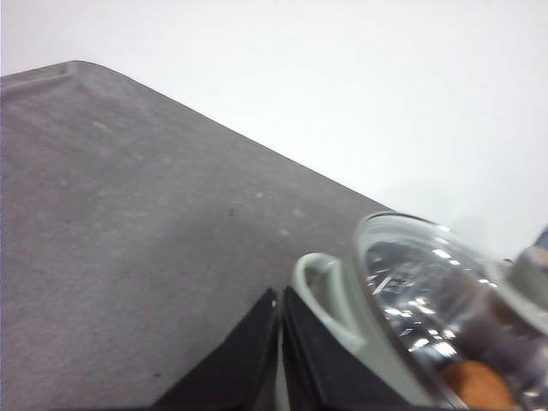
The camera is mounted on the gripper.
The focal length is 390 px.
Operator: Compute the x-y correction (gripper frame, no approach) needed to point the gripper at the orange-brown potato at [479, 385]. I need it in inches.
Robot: Right: 5.4 in; down: 5.6 in.
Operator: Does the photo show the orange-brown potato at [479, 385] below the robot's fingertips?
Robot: Yes.
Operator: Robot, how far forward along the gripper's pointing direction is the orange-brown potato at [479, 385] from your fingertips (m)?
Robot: Around 0.106 m.
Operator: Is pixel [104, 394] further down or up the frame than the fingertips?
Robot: Down.
